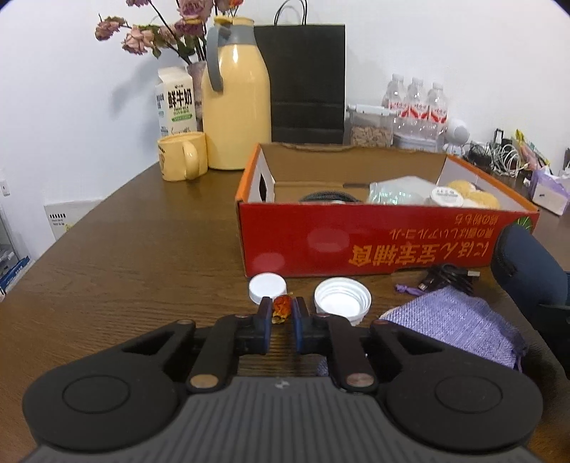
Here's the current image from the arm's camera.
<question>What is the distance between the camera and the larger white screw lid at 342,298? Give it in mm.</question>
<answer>187mm</answer>
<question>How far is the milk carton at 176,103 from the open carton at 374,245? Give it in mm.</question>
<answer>531mm</answer>
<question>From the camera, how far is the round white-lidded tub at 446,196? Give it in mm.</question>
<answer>249mm</answer>
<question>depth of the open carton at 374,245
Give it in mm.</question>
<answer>207mm</answer>
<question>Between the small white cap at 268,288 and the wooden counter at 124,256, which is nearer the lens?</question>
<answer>the small white cap</answer>
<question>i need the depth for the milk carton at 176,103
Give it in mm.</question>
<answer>508mm</answer>
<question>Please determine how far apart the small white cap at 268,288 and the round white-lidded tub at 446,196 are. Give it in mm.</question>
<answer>212mm</answer>
